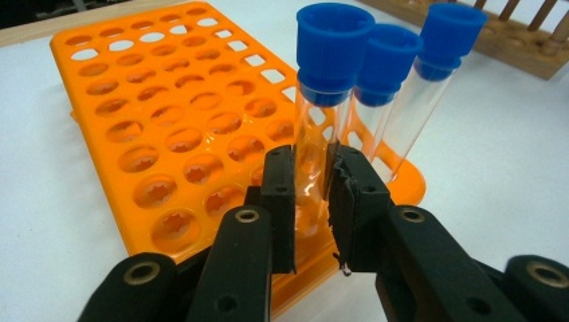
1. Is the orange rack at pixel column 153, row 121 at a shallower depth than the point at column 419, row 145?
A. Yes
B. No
A. Yes
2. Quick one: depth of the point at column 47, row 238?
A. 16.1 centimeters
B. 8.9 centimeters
A. 16.1 centimeters
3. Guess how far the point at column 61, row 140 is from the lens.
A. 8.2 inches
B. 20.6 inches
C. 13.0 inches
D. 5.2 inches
A. 8.2 inches
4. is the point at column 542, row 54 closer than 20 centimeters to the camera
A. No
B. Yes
A. No
